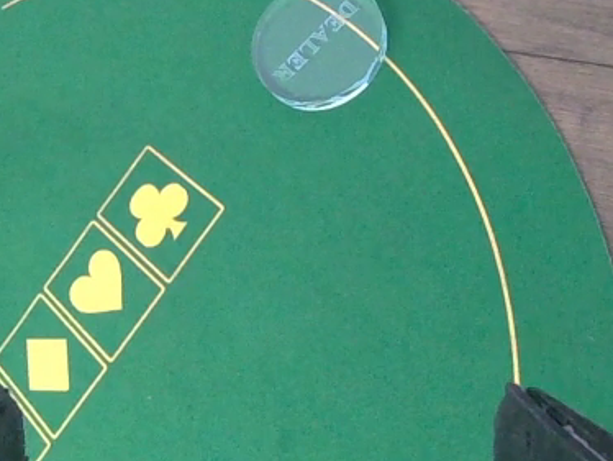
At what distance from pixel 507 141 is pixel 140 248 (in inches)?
6.55

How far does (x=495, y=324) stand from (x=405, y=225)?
50 millimetres

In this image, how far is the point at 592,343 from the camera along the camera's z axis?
0.23 metres

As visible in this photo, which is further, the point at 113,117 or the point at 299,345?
the point at 113,117

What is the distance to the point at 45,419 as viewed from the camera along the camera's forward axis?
0.964 feet

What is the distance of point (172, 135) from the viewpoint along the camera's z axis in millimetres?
302

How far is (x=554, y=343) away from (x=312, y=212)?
10.4 centimetres

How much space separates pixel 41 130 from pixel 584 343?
0.27 m

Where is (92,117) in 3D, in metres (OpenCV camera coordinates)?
(-0.110, -0.058, 0.319)

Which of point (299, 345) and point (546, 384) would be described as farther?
point (299, 345)

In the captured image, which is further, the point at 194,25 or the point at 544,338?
the point at 194,25

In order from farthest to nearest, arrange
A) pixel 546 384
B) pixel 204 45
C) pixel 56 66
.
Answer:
pixel 56 66, pixel 204 45, pixel 546 384

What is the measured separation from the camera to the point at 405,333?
251 millimetres

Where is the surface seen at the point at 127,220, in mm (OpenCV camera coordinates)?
(-86, -5, 301)

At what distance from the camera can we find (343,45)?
27.5 cm

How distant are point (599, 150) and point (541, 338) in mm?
72

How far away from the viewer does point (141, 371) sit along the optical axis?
283mm

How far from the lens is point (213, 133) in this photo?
0.29m

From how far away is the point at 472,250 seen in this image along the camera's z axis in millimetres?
250

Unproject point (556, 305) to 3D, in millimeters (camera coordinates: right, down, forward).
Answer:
(88, 26, 237)

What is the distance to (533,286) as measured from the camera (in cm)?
24.1

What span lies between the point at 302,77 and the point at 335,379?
5.02 inches

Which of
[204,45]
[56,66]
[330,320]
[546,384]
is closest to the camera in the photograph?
[546,384]
